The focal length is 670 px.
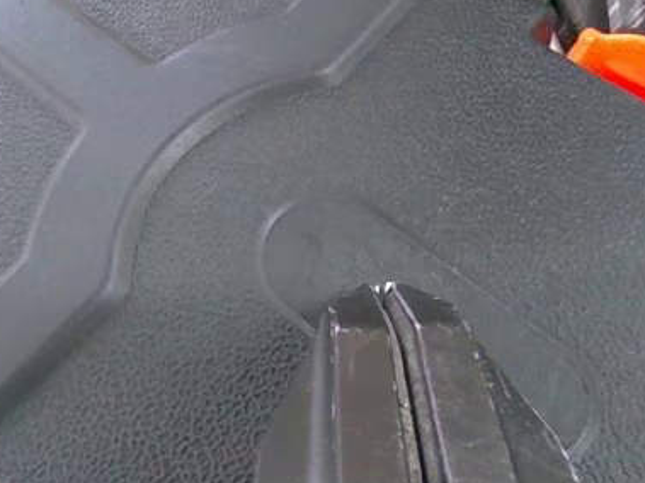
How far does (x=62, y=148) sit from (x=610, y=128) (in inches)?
3.95

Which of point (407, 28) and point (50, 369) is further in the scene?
point (407, 28)

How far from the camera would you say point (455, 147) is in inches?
4.87

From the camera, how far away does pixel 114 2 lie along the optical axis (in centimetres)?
14.2

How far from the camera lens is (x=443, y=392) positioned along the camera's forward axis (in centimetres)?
7.0

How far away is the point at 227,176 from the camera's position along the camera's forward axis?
0.121 meters

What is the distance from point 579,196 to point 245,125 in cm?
6.1

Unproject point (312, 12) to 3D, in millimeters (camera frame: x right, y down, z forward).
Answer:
(-2, -46, 138)

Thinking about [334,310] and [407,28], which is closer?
[334,310]

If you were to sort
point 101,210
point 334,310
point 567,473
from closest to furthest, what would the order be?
point 567,473 → point 334,310 → point 101,210

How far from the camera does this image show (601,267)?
11.2cm

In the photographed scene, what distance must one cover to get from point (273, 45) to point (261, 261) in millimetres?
47

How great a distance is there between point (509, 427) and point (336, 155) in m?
0.068

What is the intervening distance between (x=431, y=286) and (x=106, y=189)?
0.059 metres

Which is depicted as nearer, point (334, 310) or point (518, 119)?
point (334, 310)

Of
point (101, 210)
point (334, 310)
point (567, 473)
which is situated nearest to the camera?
point (567, 473)

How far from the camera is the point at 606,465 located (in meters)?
0.094

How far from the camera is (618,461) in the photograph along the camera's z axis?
94 mm

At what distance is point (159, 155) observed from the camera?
12.3cm

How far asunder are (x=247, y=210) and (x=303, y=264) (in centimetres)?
1.5

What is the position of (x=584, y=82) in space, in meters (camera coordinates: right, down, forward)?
(0.049, -0.030, 0.128)

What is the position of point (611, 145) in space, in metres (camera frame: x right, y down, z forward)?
(0.052, -0.017, 0.121)

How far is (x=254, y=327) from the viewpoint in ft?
0.350
